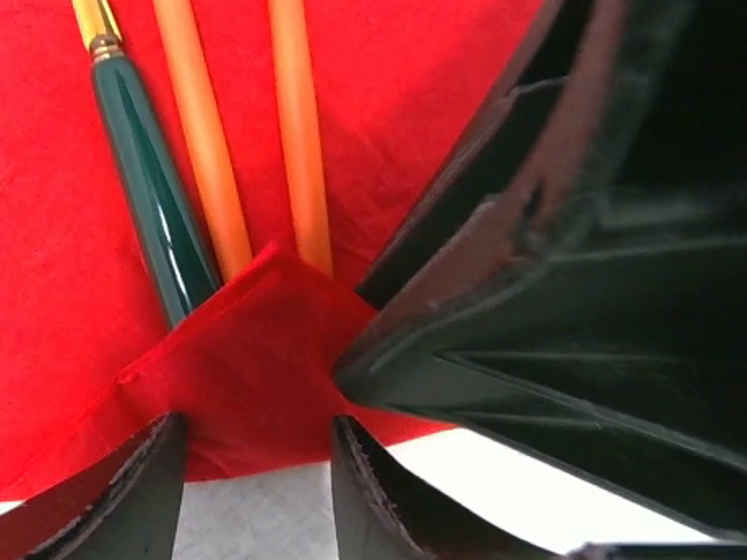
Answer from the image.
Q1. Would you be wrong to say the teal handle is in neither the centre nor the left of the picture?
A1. Yes

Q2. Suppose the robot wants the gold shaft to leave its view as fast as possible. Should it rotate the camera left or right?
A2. Right

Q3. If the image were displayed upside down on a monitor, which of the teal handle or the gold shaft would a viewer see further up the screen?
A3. The teal handle

